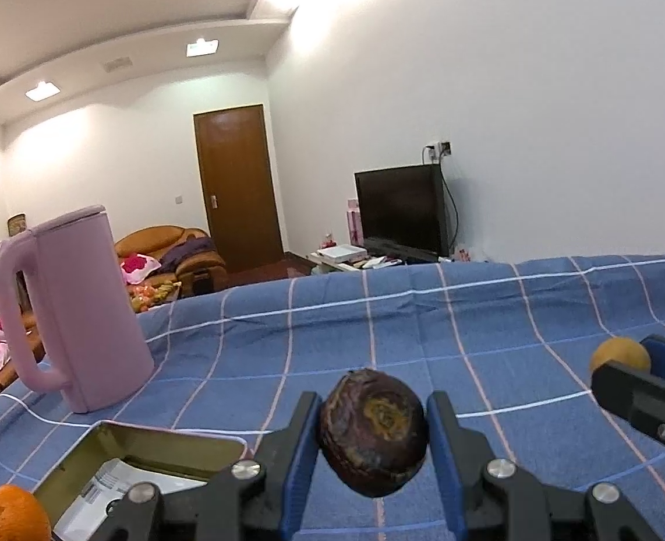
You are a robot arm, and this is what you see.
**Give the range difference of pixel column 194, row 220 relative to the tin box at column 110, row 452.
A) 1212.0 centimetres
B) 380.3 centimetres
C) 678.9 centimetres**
B

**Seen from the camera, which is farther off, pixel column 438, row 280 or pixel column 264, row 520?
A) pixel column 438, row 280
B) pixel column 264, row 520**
A

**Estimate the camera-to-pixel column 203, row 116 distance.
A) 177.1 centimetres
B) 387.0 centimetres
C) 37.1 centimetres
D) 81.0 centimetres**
B

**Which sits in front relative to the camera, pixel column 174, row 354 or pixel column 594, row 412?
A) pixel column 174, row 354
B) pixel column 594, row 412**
B

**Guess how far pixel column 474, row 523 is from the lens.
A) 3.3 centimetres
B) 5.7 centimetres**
B

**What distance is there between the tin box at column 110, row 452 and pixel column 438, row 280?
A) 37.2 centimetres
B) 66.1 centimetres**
A

